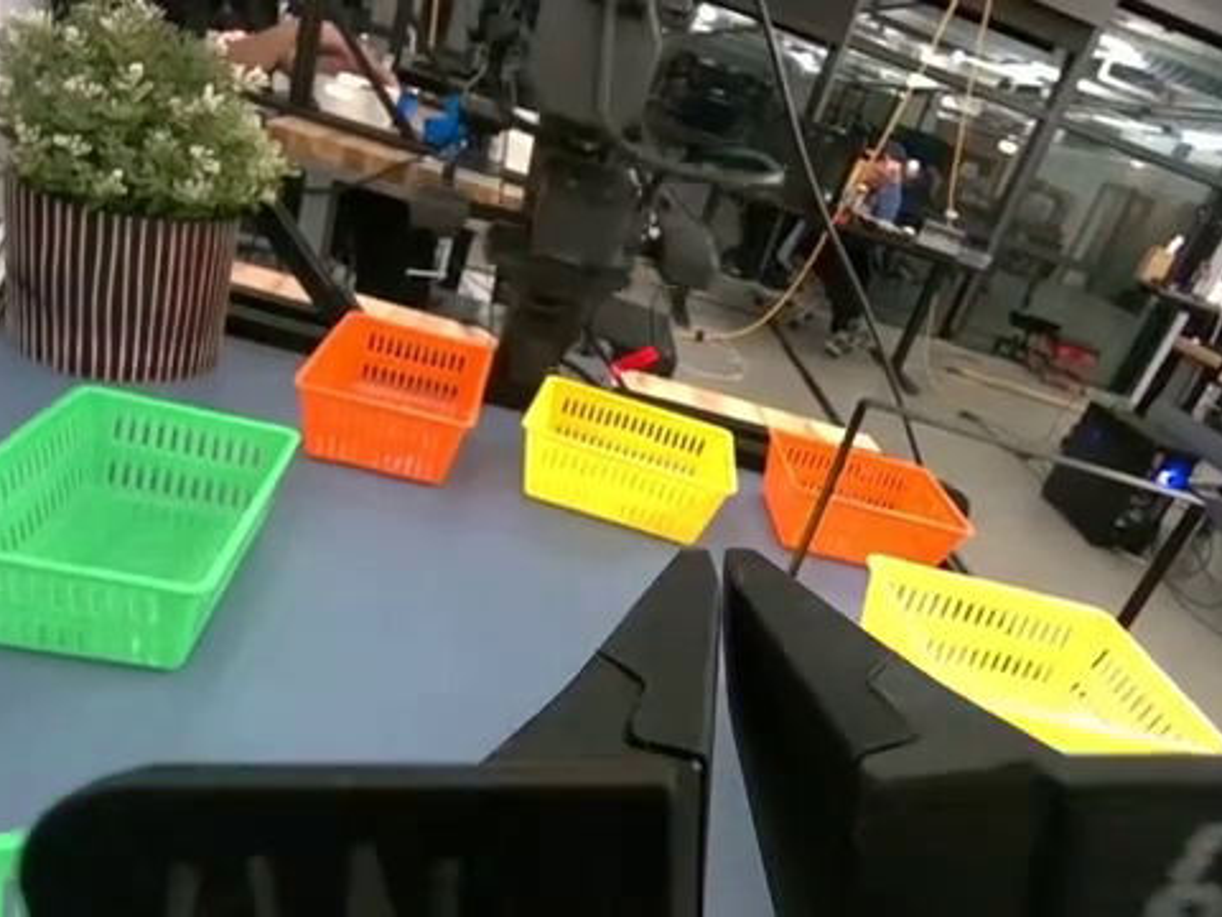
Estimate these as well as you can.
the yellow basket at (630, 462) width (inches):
6
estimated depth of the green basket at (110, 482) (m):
0.44
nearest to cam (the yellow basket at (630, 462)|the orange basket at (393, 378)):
yellow basket
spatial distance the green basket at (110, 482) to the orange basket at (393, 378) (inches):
10
